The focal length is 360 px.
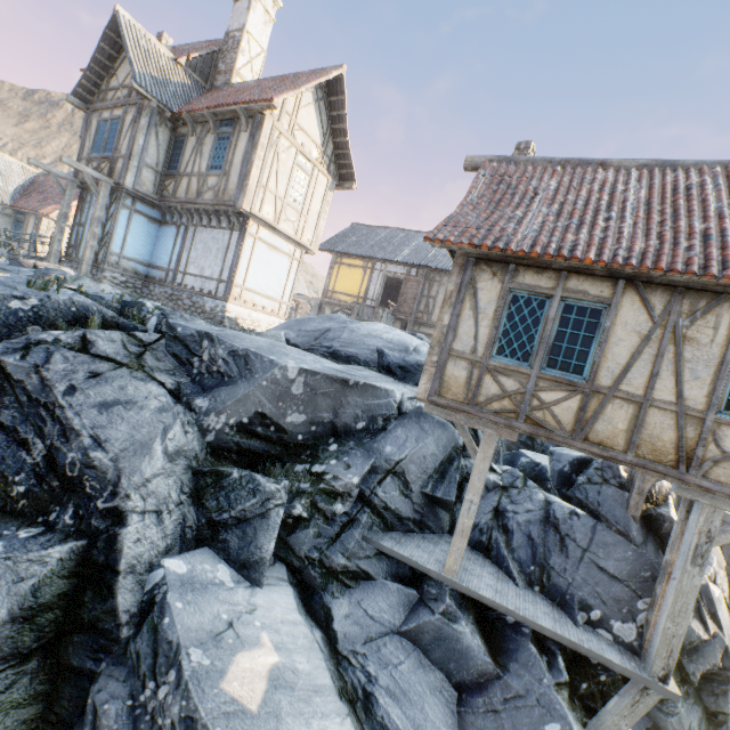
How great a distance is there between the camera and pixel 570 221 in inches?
263

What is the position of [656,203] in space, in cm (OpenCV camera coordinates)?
(539, -298, 675)

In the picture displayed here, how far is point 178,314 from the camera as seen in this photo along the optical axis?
8.05 meters

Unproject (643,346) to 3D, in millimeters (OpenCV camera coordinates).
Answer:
(4432, -299, 5801)

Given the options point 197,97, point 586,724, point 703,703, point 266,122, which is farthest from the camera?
point 197,97

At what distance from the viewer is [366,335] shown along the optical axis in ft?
33.7

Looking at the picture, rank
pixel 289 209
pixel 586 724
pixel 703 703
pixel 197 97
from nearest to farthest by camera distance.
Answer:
pixel 586 724 → pixel 703 703 → pixel 289 209 → pixel 197 97

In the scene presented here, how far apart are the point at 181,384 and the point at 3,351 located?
2.68 m

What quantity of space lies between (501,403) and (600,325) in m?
2.05

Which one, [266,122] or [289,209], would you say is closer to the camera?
[266,122]

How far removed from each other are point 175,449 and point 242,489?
137 cm

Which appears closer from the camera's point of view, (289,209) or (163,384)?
(163,384)

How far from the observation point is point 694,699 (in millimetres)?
8289

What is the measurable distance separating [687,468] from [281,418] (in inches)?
269

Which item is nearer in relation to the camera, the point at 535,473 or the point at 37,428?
the point at 37,428

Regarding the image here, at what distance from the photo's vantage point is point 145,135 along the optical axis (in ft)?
42.1

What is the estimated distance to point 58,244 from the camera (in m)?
14.2

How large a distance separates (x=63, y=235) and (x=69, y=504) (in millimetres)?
13504

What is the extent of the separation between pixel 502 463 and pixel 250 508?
8320mm

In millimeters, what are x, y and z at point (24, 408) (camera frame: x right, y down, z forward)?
(-5393, 696, 5781)

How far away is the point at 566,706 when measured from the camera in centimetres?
559

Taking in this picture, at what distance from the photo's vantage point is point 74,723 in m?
4.93

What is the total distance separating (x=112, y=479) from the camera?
5539mm
